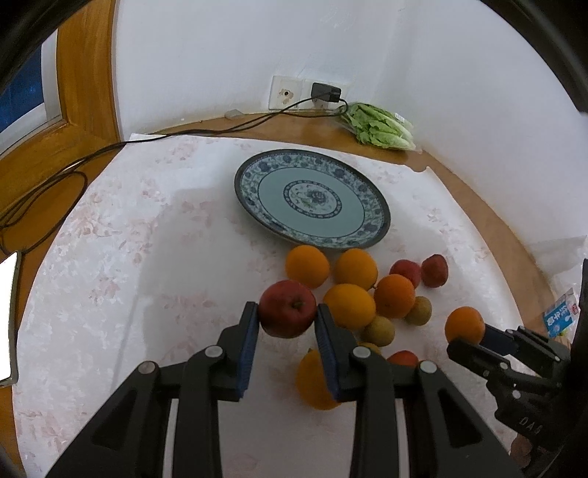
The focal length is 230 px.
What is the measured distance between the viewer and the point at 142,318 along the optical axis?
133 mm

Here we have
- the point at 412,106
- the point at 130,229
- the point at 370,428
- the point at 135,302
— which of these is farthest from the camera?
the point at 412,106

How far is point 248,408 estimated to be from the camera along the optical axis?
0.113m

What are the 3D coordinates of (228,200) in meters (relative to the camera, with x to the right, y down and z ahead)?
(-0.058, -0.053, 0.225)

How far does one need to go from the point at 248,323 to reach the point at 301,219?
14.1 cm

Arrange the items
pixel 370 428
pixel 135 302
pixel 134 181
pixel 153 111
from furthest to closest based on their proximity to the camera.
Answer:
1. pixel 153 111
2. pixel 134 181
3. pixel 135 302
4. pixel 370 428

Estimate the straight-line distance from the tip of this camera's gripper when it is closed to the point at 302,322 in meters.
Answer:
0.026

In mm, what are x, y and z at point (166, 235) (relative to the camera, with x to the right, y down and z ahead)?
(-106, -15, 182)

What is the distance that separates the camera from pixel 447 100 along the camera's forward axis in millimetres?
413

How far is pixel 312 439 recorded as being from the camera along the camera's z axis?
4.15 inches

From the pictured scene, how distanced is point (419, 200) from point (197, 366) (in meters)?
0.362

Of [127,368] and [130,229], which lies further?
[130,229]

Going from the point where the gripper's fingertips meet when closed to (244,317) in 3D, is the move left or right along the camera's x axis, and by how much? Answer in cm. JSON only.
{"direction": "left", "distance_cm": 1.9}

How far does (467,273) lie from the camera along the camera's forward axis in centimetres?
22.5

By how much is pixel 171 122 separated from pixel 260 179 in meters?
0.267

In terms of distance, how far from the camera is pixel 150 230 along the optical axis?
182 mm

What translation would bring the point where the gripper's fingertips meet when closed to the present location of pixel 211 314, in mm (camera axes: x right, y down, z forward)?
(-51, 9, 17)

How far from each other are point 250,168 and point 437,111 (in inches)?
24.58

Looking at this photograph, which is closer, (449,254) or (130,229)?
(130,229)

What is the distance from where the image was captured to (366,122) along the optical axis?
42.9 centimetres

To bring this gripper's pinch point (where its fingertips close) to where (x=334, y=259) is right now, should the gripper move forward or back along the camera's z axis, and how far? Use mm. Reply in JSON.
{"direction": "forward", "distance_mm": 68}

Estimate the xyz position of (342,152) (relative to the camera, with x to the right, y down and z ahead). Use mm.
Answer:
(102, -176, 365)

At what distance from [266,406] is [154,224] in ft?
0.590

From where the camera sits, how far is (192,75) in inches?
11.54

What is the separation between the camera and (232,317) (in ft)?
0.492

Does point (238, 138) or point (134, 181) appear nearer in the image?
point (134, 181)

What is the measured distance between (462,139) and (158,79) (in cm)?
75.2
